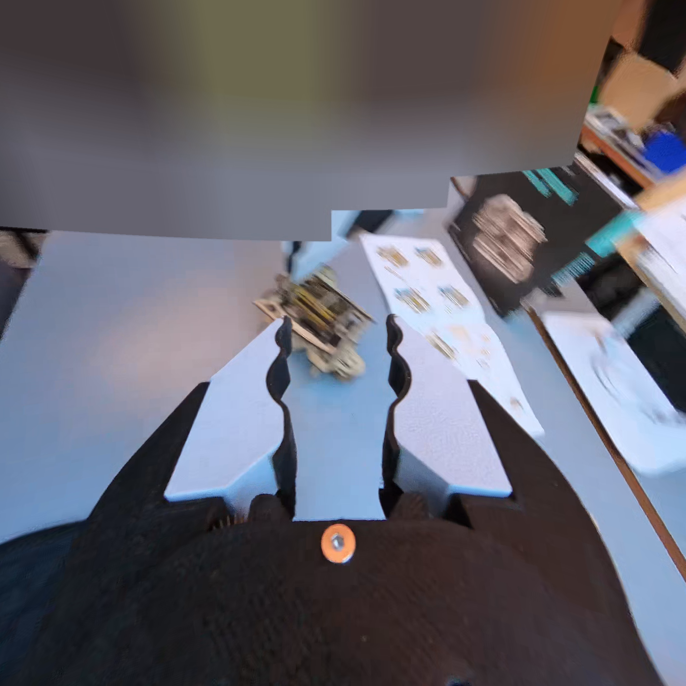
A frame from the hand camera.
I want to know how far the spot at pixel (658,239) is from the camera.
About 0.313 m.

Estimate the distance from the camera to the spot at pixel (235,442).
About 0.073 m.

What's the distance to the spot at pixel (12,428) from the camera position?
About 0.193 m.

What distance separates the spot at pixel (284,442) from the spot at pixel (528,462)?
About 0.059 m.

